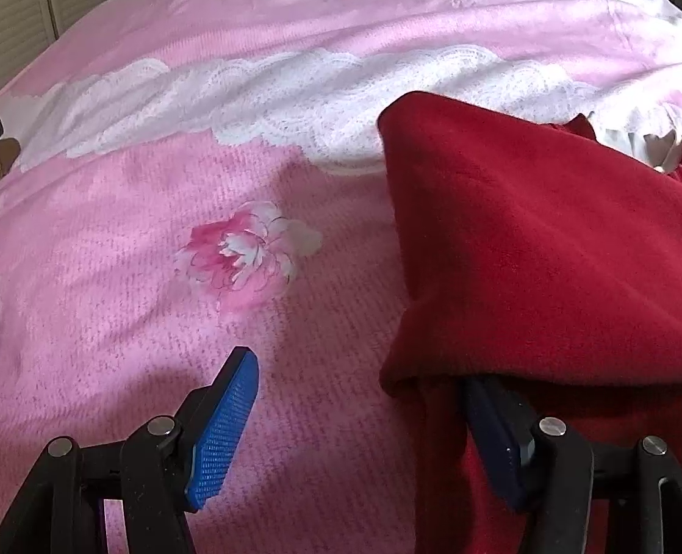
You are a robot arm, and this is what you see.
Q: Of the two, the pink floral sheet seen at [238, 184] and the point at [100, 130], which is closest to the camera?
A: The pink floral sheet seen at [238, 184]
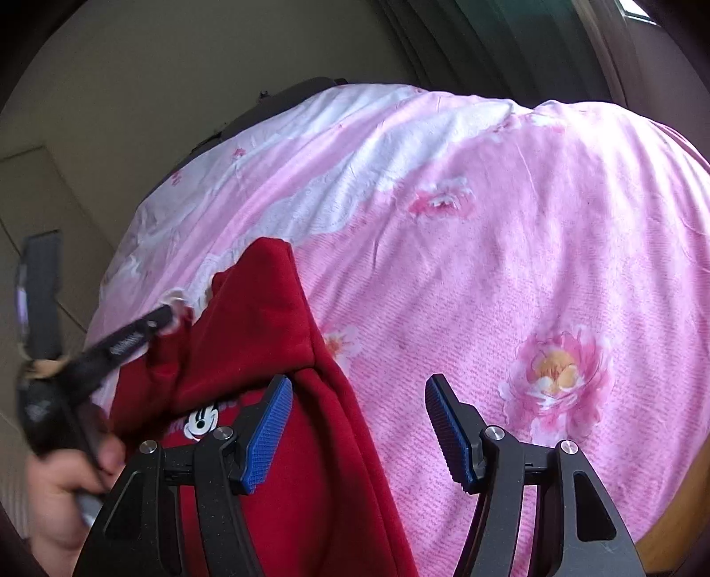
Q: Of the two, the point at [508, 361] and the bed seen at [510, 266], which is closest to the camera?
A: The point at [508, 361]
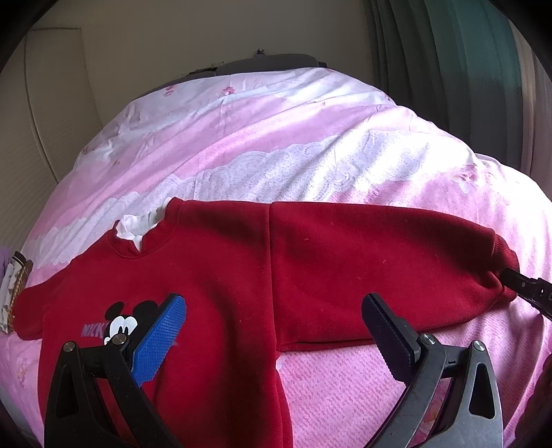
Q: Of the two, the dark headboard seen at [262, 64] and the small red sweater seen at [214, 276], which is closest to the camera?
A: The small red sweater
